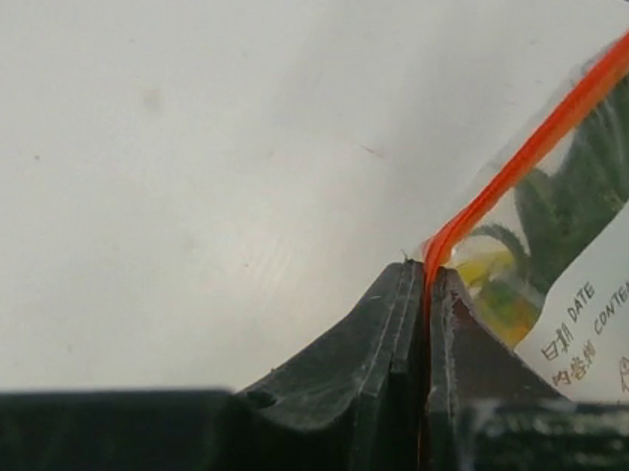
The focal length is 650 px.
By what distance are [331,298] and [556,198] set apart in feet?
0.712

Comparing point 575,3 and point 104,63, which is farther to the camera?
point 575,3

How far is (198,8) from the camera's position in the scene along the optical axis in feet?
1.568

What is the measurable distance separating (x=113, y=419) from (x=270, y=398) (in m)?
0.041

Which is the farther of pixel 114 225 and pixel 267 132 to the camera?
pixel 267 132

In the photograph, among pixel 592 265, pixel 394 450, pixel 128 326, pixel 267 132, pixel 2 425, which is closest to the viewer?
pixel 2 425

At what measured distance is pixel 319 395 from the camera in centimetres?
7.7

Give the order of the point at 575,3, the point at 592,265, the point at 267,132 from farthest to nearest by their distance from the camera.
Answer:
the point at 575,3 → the point at 267,132 → the point at 592,265

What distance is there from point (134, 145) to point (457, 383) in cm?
35.8

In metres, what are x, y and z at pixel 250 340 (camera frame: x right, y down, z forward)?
(-0.031, 0.054, 0.355)

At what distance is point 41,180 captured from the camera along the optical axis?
1.276 ft

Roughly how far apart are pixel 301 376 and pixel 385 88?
0.400 m

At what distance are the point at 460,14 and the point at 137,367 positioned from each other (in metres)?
0.367

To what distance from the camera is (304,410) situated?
0.230 ft

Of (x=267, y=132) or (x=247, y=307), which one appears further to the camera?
(x=267, y=132)

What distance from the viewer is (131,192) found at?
39.2 centimetres

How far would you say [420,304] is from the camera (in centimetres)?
11.9

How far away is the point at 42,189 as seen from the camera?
0.386 metres

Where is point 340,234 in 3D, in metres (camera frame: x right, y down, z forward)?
(0.017, -0.001, 0.395)

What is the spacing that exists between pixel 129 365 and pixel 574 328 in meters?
0.239

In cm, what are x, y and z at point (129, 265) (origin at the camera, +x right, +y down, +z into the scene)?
(-9.4, 1.5, 36.9)

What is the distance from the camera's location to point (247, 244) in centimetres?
38.4

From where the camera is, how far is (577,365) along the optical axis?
162 millimetres
